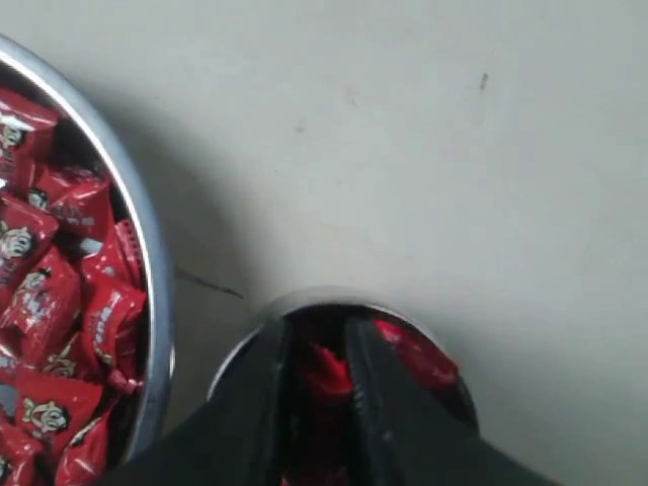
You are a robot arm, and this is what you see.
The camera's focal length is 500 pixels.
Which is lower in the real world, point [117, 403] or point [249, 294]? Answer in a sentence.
Point [249, 294] is lower.

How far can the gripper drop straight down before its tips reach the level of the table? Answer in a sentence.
The drop is 7.9 centimetres.

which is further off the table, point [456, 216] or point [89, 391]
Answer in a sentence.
It's point [89, 391].

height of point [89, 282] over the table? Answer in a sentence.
Its height is 2.3 centimetres.

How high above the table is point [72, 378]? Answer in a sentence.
Its height is 2.2 centimetres.

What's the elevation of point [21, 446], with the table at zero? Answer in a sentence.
Its height is 1.9 centimetres.

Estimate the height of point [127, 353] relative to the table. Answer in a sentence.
It's 2.3 centimetres up.

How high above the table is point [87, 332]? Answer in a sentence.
Its height is 2.3 centimetres.

